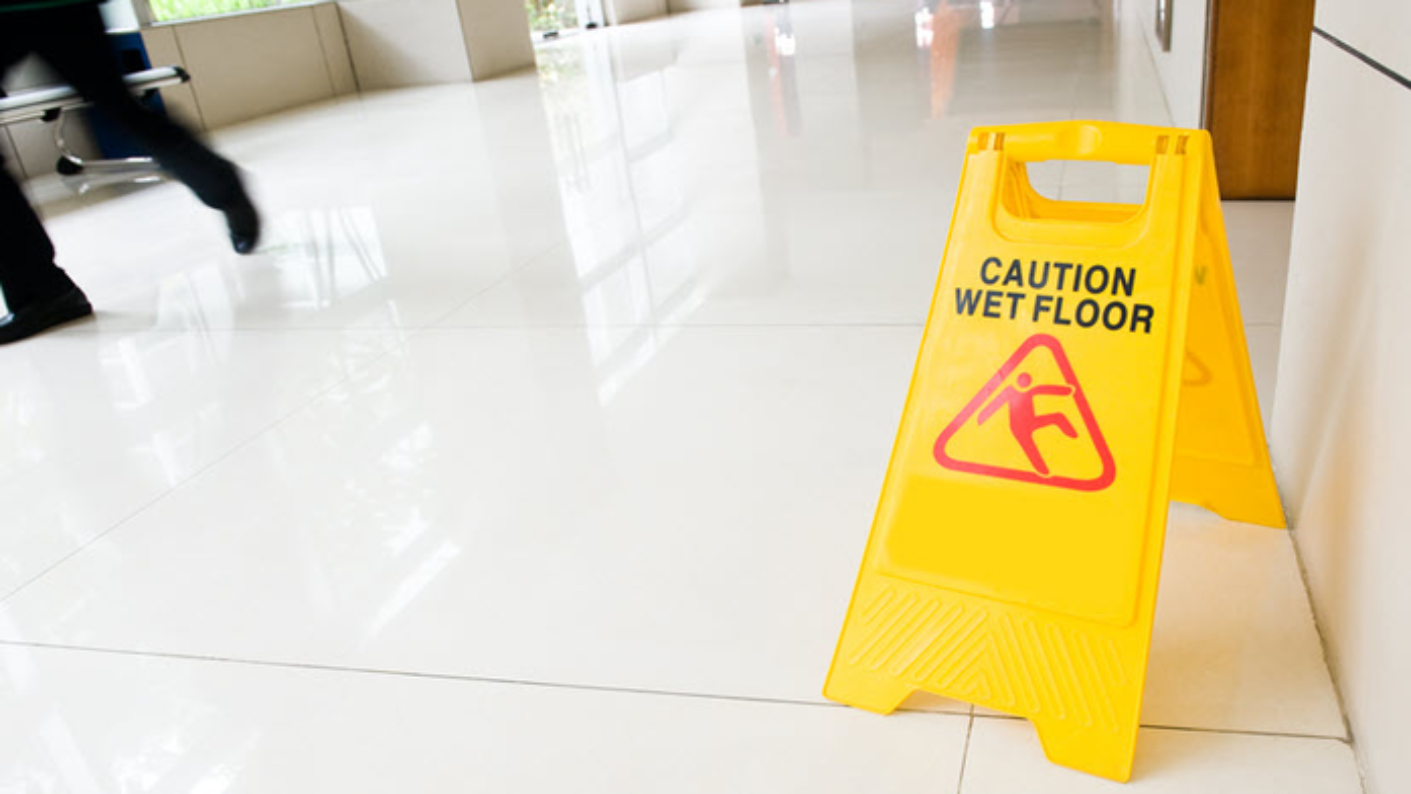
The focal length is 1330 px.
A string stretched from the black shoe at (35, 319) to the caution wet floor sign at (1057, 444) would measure 2.44 m.
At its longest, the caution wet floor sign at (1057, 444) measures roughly 0.59 m.
